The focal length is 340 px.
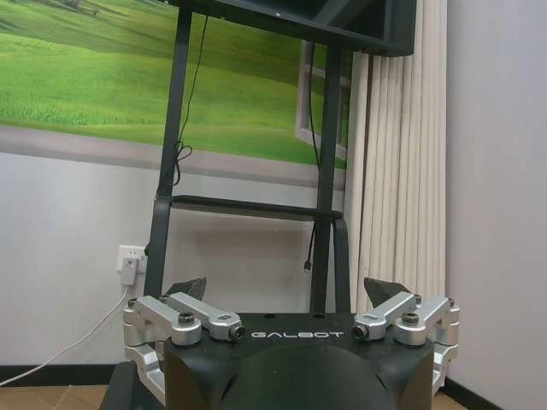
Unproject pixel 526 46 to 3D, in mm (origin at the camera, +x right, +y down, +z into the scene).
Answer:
(782, -491, 1008)

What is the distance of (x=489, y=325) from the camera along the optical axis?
3.436ft

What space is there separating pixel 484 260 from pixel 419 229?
8.62 inches

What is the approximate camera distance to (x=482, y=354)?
1061 millimetres

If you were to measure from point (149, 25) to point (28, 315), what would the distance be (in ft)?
3.32

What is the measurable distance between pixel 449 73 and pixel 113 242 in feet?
4.47

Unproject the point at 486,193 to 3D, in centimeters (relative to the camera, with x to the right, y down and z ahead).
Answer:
(71.8, -4.7, 109.2)

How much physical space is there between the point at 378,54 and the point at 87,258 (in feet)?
3.85

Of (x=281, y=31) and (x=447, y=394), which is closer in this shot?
(x=281, y=31)

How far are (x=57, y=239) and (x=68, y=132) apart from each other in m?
0.34

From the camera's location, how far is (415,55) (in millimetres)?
1220

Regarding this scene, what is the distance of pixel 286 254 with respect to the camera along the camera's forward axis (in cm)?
121.2

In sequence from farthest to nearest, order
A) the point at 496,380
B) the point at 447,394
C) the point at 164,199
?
the point at 447,394 > the point at 496,380 > the point at 164,199

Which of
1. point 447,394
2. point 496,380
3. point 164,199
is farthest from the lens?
point 447,394

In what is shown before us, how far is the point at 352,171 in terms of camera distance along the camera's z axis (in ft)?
3.84

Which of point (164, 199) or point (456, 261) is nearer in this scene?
point (164, 199)

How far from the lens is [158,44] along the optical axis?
3.741ft

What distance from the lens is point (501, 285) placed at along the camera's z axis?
1021mm

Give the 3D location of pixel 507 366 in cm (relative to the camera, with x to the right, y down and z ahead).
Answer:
(70.8, 47.1, 98.4)

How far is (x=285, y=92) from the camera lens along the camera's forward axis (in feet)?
4.07

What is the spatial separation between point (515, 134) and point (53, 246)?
57.74 inches

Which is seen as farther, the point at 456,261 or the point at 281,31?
the point at 456,261

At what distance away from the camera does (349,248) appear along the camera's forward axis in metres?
1.13
